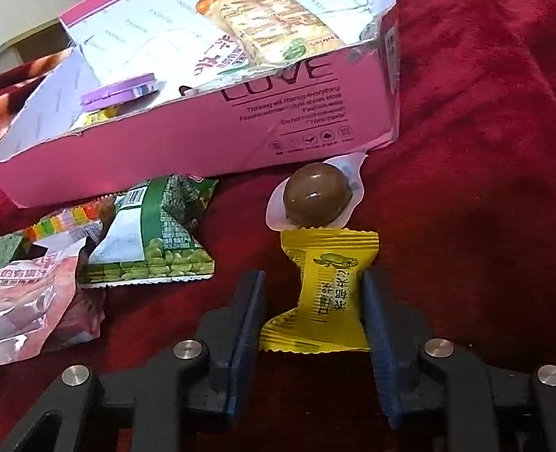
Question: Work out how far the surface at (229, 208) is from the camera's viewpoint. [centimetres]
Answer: About 17.0 centimetres

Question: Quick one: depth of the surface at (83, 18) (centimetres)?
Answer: About 27.6 centimetres

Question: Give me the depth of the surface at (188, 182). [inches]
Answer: About 6.8 inches

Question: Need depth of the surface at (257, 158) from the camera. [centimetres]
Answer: About 16.8 centimetres

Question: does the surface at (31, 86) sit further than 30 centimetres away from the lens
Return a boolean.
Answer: True

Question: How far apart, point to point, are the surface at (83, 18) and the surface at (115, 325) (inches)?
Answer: About 11.3 inches

